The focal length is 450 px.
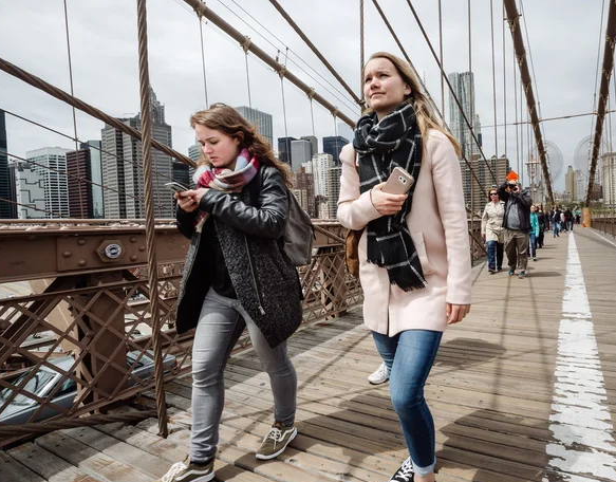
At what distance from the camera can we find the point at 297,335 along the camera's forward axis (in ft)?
13.7

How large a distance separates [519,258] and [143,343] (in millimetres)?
7907

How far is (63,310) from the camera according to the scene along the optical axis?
4.02 metres

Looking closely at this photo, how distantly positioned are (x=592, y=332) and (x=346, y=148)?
3376 millimetres

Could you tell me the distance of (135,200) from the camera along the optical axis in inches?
211

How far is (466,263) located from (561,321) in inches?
138

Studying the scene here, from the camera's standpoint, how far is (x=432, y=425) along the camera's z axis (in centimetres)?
149

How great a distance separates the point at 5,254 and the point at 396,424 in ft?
6.63

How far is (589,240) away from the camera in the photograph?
18.1 m

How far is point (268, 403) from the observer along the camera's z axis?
2.58 m

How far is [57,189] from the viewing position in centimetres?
470

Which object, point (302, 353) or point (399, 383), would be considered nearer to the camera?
point (399, 383)

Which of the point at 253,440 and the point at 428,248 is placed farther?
the point at 253,440

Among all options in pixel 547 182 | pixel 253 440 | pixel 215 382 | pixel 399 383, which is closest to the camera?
pixel 399 383

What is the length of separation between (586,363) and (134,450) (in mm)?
2859

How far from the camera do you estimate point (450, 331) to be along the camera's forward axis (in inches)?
161

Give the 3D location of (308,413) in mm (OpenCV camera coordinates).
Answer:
(0, 916, 2402)

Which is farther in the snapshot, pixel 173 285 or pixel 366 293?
pixel 173 285

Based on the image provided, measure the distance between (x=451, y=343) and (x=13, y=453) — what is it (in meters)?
3.02

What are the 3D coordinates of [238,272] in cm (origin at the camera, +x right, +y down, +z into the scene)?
(-25, 11, 165)

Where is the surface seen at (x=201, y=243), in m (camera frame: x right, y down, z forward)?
(-0.41, 0.01, 1.73)

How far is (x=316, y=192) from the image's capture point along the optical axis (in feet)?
26.8

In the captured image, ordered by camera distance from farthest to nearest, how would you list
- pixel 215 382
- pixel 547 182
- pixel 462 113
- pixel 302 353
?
1. pixel 547 182
2. pixel 462 113
3. pixel 302 353
4. pixel 215 382
